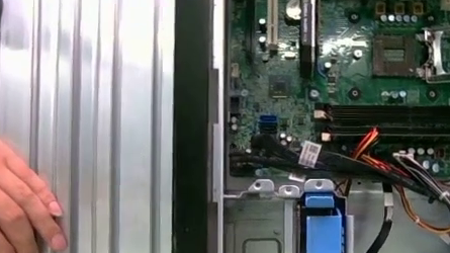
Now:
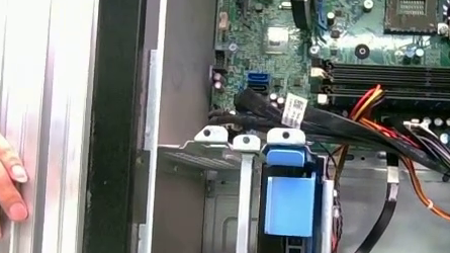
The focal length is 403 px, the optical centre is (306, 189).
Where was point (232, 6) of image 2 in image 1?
[241, 57]
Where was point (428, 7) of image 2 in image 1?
[407, 55]
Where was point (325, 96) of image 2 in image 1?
[327, 135]
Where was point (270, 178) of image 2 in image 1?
[308, 217]
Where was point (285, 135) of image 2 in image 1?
[318, 184]
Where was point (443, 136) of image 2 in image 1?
[425, 162]
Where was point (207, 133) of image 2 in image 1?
[258, 185]
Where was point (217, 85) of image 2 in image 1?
[234, 127]
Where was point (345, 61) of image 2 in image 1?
[341, 102]
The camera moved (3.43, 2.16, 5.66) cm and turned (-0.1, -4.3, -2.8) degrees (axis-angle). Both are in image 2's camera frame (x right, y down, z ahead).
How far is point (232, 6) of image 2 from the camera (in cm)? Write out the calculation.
Match in image 1: (241, 57)
Lens distortion: small
Without the rotation = (241, 57) rotated by (0.1, 4.3, 2.8) degrees = (278, 55)
Parallax in y = 55 − 6 = 49 px
Pixels from centre = 55 − 189 = -134 px
Depth = (focal length × move down − pixels from centre × move ahead) / parallax = (403 × 2.16 − (-134) × 5.66) / 49 = (870.48 − (-758.44)) / 49 = 1628.92 / 49 = 33.2 cm
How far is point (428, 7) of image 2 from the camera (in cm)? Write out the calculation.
Match in image 1: (407, 55)
Lens distortion: small
Without the rotation = (407, 55) rotated by (0.1, 4.3, 2.8) degrees = (447, 57)
Parallax in y = 57 − 7 = 50 px
Pixels from centre = 57 − 189 = -132 px
Depth = (focal length × move down − pixels from centre × move ahead) / parallax = (403 × 2.16 − (-132) × 5.66) / 50 = (870.48 − (-747.12)) / 50 = 1617.6 / 50 = 32.4 cm
